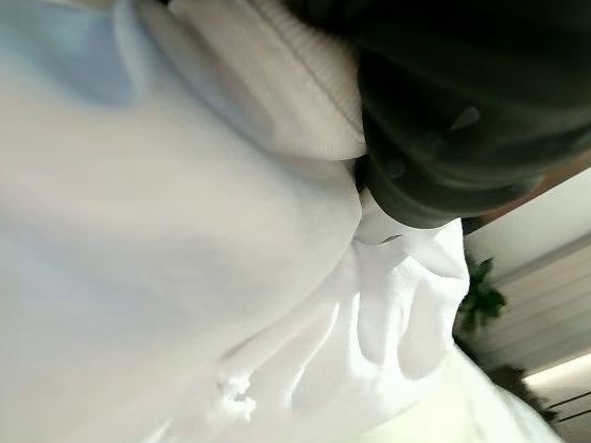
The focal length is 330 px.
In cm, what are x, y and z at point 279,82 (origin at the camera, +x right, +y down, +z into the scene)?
(-0.3, -2.5, 6.0)

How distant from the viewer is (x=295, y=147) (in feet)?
0.22

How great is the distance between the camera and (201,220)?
65 millimetres

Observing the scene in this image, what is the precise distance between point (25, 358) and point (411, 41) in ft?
0.26

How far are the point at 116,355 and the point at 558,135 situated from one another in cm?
8.6

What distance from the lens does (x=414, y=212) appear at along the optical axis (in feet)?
0.25

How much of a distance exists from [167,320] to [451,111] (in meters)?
0.07

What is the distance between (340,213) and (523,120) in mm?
37

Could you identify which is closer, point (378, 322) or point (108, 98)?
point (108, 98)

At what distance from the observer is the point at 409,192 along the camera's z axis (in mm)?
69

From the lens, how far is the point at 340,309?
0.09 metres

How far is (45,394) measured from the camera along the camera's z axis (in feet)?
0.17

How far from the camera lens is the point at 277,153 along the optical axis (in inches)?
2.67

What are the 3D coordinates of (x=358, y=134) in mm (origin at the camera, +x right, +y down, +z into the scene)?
(13, -18, 66)

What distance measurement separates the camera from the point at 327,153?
68mm

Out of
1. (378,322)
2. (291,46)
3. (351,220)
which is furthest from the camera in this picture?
(378,322)

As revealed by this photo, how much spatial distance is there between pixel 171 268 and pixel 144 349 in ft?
0.05

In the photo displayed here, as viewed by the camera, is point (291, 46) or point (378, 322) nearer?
point (291, 46)

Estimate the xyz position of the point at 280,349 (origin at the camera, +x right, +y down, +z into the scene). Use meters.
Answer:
(-0.004, 0.034, 0.085)

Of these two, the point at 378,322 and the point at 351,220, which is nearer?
the point at 351,220

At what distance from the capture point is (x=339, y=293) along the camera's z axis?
0.09m

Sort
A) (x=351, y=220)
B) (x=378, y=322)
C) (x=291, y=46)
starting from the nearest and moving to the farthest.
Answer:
1. (x=291, y=46)
2. (x=351, y=220)
3. (x=378, y=322)

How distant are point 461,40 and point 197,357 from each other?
7.3 cm
